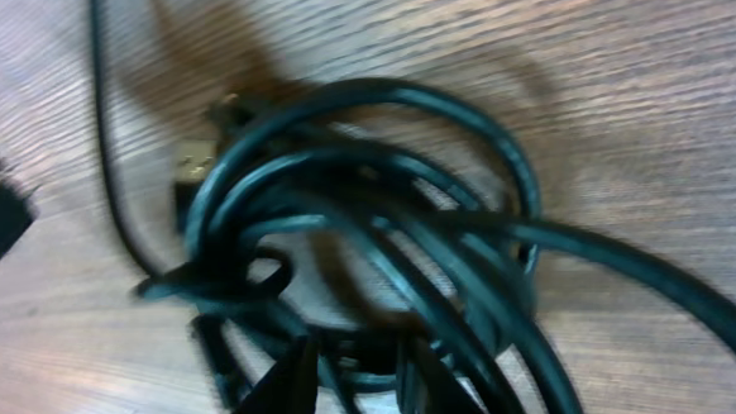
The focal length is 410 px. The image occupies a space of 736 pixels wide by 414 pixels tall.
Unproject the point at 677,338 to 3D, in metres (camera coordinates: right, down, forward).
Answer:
(0.085, 0.036, 0.113)

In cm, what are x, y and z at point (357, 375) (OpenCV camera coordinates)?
(-0.4, 6.1, 14.8)

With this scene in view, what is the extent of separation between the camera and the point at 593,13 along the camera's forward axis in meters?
0.10

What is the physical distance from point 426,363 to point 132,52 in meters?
0.16

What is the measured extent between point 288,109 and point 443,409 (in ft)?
0.28

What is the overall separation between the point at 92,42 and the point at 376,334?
0.17m

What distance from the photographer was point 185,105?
16.0 cm

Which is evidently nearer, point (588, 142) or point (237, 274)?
point (588, 142)

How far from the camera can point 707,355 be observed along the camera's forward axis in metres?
0.11

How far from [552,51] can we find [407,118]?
4.2cm

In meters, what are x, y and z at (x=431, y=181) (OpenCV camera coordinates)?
(0.018, -0.007, 0.113)

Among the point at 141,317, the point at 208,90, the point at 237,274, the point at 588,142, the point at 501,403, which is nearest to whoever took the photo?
the point at 501,403

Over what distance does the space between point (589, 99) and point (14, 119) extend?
0.893 feet

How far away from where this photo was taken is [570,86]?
102mm

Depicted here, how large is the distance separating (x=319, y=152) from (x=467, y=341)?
60 millimetres

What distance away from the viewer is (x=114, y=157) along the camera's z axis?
191 millimetres

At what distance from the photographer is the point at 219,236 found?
123mm

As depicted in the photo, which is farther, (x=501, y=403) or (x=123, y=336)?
(x=123, y=336)

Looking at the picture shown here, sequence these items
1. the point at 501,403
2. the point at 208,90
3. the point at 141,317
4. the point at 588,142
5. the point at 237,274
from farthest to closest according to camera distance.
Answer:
the point at 141,317, the point at 208,90, the point at 237,274, the point at 588,142, the point at 501,403

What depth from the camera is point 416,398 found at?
79 millimetres

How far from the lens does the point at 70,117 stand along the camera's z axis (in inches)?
7.67

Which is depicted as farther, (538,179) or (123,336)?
(123,336)

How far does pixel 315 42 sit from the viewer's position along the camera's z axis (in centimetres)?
12.7
